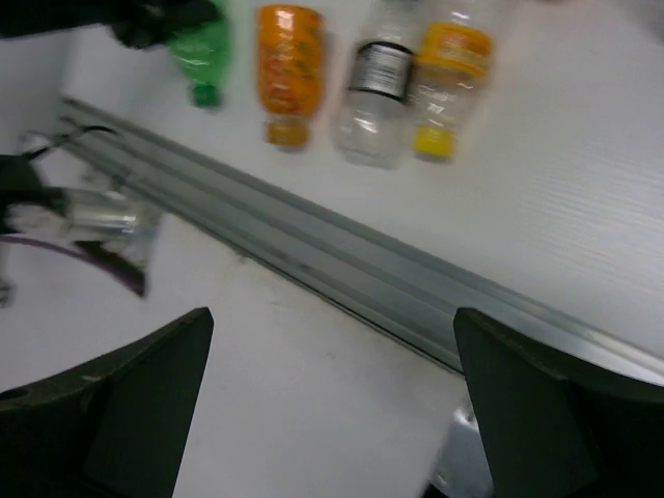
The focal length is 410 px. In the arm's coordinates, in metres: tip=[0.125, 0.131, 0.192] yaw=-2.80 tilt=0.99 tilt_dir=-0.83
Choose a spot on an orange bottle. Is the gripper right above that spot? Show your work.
Orange bottle: pixel (288, 72)
Going straight down, the gripper lands at: (467, 288)
Error right in the picture ≈ -0.135 m
Error up in the picture ≈ 0.189 m
Picture right, in the arm's axes = (cos(yaw), sin(yaw)) = (cos(-2.80), sin(-2.80)) = (-0.942, -0.335)
Picture up, in the arm's axes = (-sin(yaw), cos(yaw)) = (0.335, -0.942)
Move = error right × picture right + error up × picture up = -0.135 × (-0.942, -0.335) + 0.189 × (0.335, -0.942) = (0.190, -0.133) m
Goal = tip + move = (0.125, 0.131) + (0.190, -0.133) = (0.315, -0.002) m
Distance to move = √(0.190² + (-0.133)²) = 0.232 m
Lined up (within 0.02 m)? 0.232 ≥ 0.02, so no
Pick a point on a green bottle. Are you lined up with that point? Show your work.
Green bottle: pixel (199, 49)
Going straight down, the gripper lands at: (467, 288)
Error right in the picture ≈ -0.266 m
Error up in the picture ≈ 0.255 m
Picture right, in the arm's axes = (cos(yaw), sin(yaw)) = (cos(-2.80), sin(-2.80)) = (-0.942, -0.335)
Picture up, in the arm's axes = (-sin(yaw), cos(yaw)) = (0.335, -0.942)
Move = error right × picture right + error up × picture up = -0.266 × (-0.942, -0.335) + 0.255 × (0.335, -0.942) = (0.336, -0.151) m
Goal = tip + move = (0.125, 0.131) + (0.336, -0.151) = (0.461, -0.020) m
Distance to move = √(0.336² + (-0.151)²) = 0.368 m
Lined up (within 0.02 m)? 0.368 ≥ 0.02, so no
